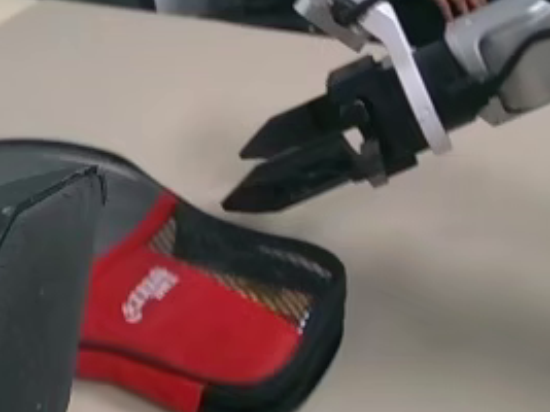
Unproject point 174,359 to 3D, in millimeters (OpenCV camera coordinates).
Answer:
(-42, 65, 361)

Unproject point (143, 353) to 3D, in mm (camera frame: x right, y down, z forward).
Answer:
(-56, 63, 363)

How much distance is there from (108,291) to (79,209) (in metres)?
0.310

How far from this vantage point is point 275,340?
0.372 meters

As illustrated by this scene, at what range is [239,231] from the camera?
454 millimetres

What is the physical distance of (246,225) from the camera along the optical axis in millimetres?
498

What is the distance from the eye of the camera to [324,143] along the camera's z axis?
1.371 feet

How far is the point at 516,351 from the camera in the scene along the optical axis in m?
0.403

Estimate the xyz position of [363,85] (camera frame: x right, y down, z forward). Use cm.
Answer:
(4.5, -6.1, 40.9)

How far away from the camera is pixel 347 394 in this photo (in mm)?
382

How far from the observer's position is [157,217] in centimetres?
45.9

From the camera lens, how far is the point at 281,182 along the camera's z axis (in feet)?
1.405

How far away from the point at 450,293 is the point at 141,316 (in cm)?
16.5

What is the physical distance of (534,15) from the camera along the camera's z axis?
1.249ft

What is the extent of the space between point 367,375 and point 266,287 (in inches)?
2.53
